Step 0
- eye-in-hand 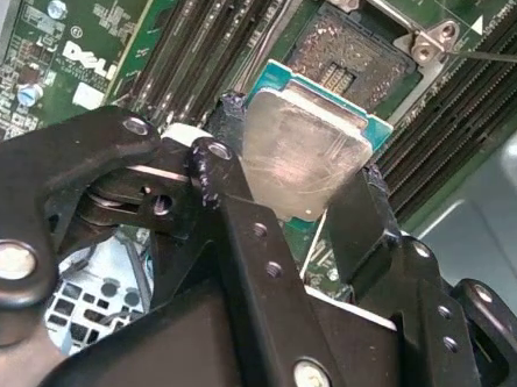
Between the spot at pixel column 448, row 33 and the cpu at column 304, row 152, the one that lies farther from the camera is the spot at pixel column 448, row 33.
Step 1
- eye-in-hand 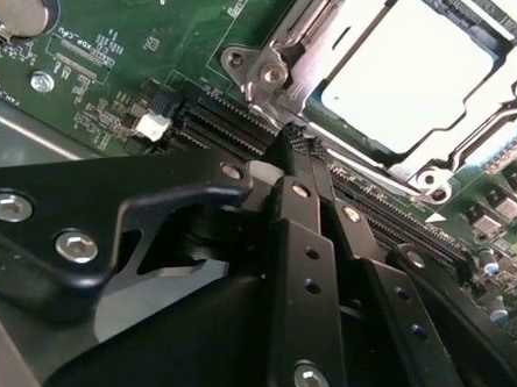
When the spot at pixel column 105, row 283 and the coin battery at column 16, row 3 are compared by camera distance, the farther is the coin battery at column 16, row 3.
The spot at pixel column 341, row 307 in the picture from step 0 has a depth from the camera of 9 centimeters.
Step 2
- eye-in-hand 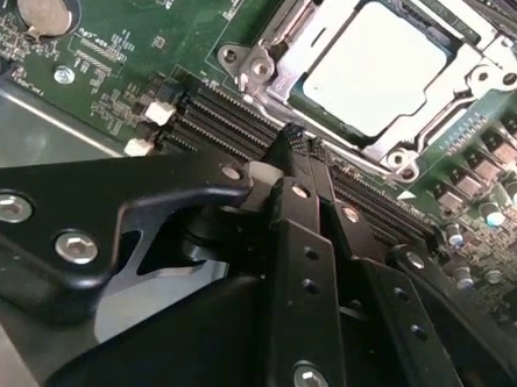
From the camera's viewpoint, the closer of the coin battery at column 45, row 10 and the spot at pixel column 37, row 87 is the coin battery at column 45, row 10.
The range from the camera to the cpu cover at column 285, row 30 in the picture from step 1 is 14 centimeters.
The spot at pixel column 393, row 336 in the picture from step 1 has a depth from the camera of 8 centimeters.
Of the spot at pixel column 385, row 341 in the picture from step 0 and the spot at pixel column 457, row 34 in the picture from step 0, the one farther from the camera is the spot at pixel column 457, row 34 in the picture from step 0.
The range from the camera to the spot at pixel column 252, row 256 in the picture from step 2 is 11 centimeters.
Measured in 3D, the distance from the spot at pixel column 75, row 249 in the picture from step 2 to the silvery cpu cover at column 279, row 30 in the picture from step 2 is 12 centimeters.
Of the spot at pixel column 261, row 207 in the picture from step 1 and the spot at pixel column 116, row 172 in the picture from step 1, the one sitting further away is the spot at pixel column 261, row 207 in the picture from step 1.
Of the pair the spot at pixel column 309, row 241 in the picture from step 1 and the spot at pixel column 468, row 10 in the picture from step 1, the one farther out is the spot at pixel column 468, row 10 in the picture from step 1.
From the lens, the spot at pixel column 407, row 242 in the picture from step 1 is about 19 centimeters away.
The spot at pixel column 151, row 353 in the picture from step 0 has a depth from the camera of 6 centimeters.
